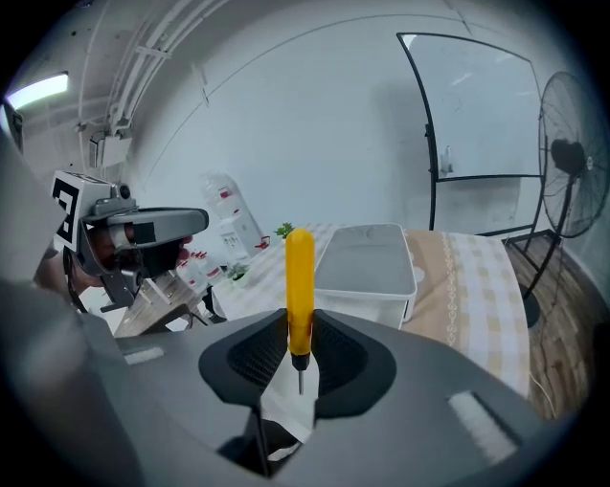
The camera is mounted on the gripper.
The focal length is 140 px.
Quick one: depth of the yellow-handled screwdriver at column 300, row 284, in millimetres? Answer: 100 millimetres.
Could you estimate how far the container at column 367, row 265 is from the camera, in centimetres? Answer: 28.0 centimetres.
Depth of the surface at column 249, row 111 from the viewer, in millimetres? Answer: 920 millimetres.
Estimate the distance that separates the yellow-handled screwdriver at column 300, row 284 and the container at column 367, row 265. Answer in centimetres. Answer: 22.3 centimetres.
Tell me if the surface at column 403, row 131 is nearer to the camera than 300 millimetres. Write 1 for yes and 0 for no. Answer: 0
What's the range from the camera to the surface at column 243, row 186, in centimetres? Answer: 134.0 centimetres.
